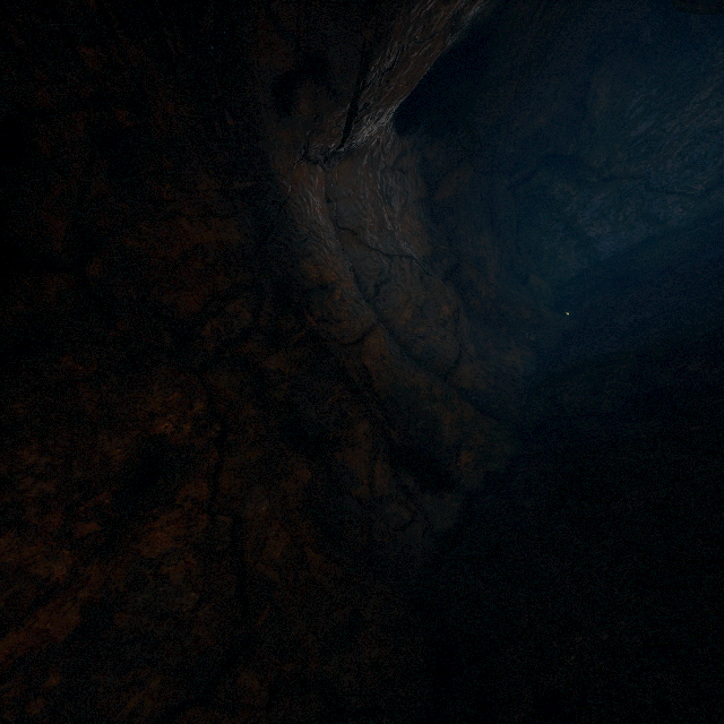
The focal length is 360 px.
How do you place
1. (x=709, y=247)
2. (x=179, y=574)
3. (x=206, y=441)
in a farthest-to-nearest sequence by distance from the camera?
(x=709, y=247), (x=206, y=441), (x=179, y=574)

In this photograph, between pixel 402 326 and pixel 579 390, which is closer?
pixel 579 390

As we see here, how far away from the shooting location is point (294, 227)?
4586 millimetres

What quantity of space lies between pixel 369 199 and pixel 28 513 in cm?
538

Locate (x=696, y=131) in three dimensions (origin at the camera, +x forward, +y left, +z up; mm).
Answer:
(8672, -8008, 5515)

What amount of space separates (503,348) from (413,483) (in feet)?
12.0

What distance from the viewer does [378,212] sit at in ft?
19.3

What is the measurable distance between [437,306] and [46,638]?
573cm

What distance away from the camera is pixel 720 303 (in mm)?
4879

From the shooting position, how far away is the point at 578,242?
11156 mm

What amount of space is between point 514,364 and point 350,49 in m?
5.22

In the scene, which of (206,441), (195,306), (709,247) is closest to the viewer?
(206,441)

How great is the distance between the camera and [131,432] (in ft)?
9.11

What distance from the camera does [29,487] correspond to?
234 cm

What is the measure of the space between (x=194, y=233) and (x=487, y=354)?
5.12 metres

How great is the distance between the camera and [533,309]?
750 centimetres

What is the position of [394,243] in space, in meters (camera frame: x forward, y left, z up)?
(6.13, -0.55, 2.00)

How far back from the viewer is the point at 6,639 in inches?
86.6

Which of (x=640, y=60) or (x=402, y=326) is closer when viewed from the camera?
(x=402, y=326)

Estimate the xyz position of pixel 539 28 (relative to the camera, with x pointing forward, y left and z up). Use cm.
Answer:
(596, -291, 548)

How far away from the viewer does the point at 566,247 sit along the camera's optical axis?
1129cm

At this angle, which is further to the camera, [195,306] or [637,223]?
[637,223]

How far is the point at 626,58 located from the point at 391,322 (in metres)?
8.68
